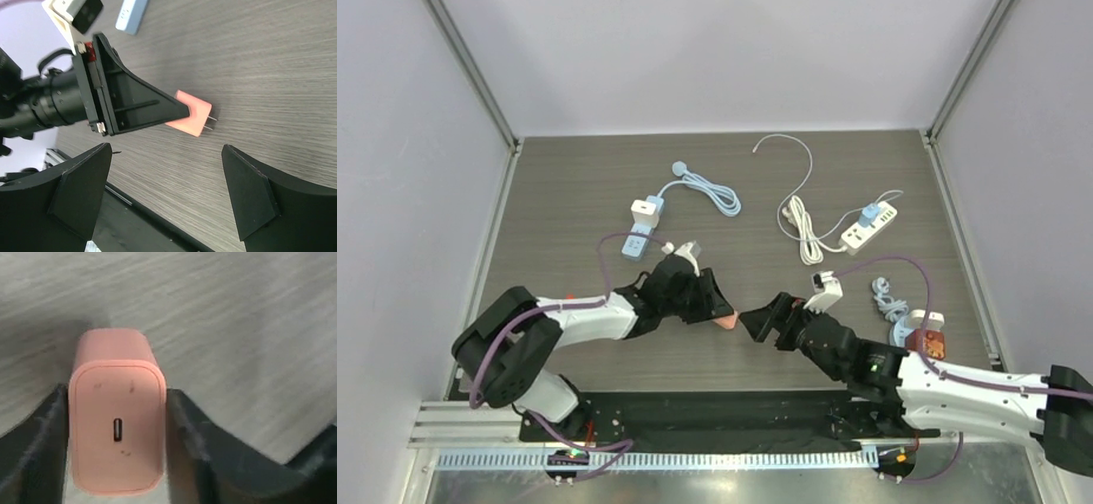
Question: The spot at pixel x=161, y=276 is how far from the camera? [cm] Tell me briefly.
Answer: Looks like 19 cm.

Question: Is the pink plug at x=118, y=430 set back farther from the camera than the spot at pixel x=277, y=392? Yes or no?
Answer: no

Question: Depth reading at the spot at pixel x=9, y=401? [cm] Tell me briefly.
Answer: Maybe 16 cm.

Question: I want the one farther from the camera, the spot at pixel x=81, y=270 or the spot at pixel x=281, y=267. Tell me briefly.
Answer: The spot at pixel x=281, y=267, by depth.

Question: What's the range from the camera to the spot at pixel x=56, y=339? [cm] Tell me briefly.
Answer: Somewhere near 17 cm.

